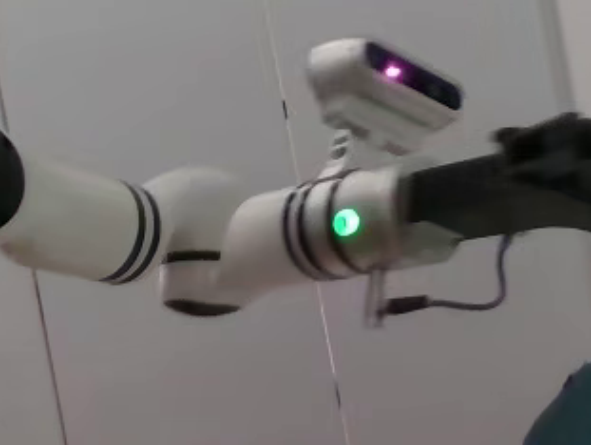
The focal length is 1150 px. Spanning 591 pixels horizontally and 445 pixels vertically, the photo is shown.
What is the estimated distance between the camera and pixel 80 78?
1.55 meters

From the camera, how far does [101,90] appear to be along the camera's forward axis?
1.55 meters

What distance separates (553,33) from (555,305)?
1.147 ft

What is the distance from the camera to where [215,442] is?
5.338ft

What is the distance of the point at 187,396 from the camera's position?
1.62m

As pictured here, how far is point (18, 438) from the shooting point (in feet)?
5.51

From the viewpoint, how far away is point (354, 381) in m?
1.56

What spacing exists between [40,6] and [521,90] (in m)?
0.65

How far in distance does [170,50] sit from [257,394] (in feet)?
1.59

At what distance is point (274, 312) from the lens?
1.57m

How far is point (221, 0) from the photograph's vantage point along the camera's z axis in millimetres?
1510

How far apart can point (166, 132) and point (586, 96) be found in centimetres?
55.3

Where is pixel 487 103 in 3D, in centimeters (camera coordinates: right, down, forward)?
(24.7, -15.3, 146.2)

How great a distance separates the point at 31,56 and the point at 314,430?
0.64 m

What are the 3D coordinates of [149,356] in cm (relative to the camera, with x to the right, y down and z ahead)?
(-20.2, 18.5, 162.1)

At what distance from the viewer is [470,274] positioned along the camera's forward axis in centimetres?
150.2

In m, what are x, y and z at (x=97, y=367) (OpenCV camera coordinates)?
(-0.274, 0.202, 1.637)

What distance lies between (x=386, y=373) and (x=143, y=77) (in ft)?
1.69
